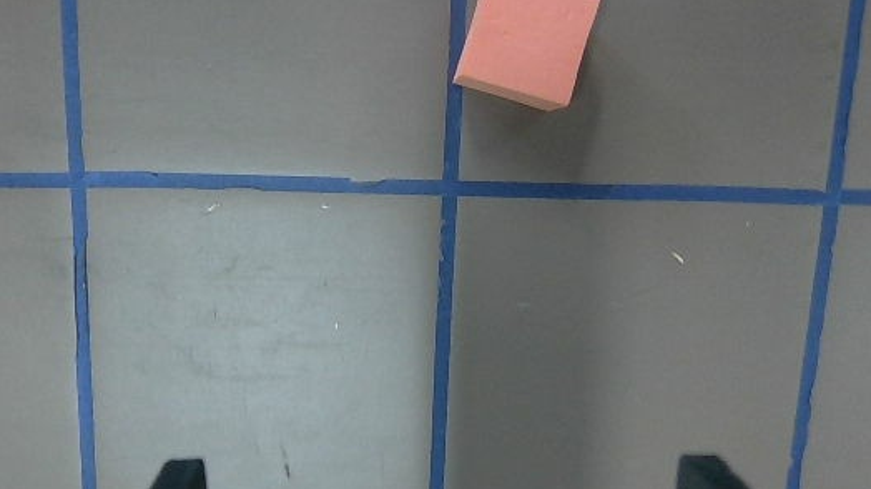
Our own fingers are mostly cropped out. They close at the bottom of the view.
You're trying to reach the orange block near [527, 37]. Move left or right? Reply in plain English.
For the orange block near [527, 37], it's right.
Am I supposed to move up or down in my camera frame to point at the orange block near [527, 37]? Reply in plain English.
Move the hand up.
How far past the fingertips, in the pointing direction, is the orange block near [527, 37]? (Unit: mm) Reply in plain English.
Still 289 millimetres.
